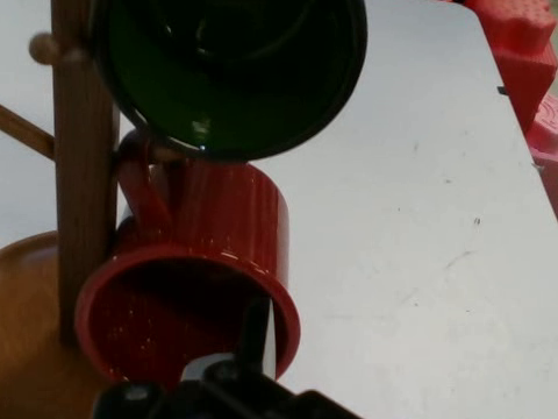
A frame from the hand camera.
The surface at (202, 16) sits 301mm from the camera.
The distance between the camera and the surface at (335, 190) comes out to 545mm.
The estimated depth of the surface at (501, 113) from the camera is 672mm.
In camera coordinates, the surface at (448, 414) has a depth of 406mm.
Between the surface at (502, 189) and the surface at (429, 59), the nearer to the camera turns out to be the surface at (502, 189).
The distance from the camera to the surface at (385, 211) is 535mm.
